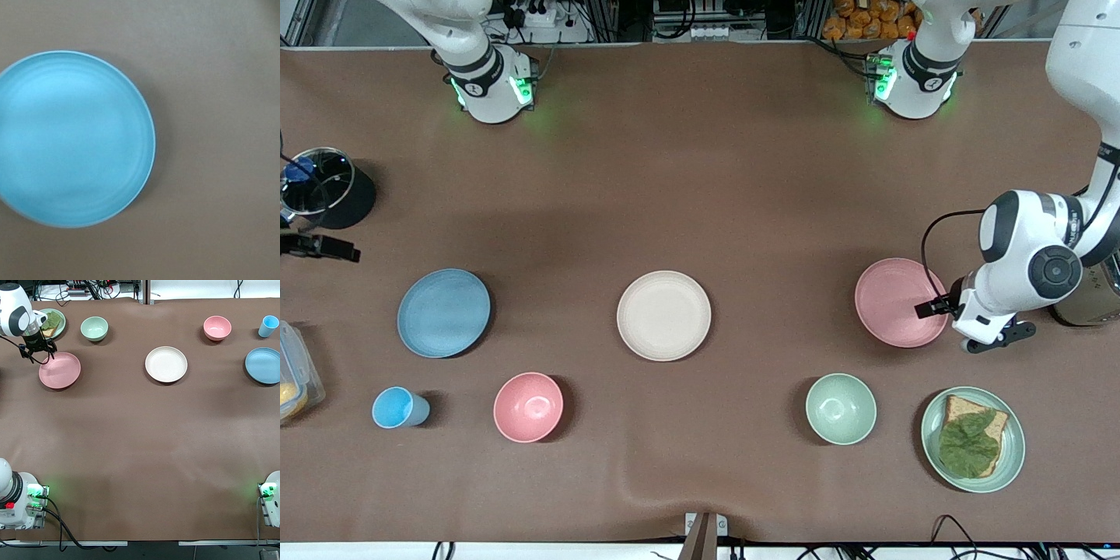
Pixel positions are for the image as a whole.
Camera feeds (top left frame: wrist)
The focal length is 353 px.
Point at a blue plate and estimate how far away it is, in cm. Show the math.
Position in the image: (64, 136)
Endpoints: (64, 51), (64, 227)
Span in pixels = 227 − 51 = 176 px
True span ≈ 20.3 cm
Depth = focal length × true span / span in pixels = 353 × 20.3 / 176 = 40.7 cm
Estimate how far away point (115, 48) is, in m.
0.375
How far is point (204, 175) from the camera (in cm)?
41.6
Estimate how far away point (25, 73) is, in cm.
38.0
